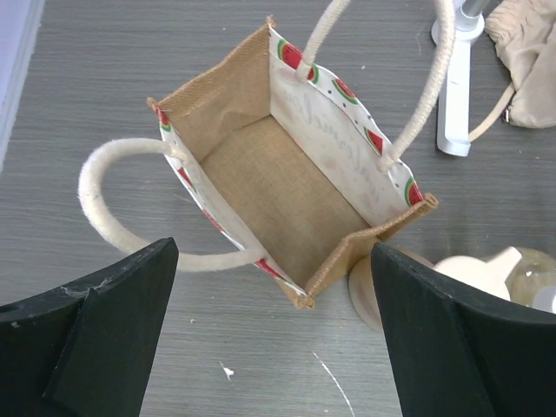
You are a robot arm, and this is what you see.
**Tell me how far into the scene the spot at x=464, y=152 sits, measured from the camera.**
15.5 in

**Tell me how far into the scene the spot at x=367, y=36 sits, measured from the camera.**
18.3 in

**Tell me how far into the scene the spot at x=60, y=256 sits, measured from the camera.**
16.1 in

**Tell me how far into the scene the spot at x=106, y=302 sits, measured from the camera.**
3.5 in

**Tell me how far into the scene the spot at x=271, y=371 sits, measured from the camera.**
14.7 in

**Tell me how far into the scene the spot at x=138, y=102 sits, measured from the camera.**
17.8 in

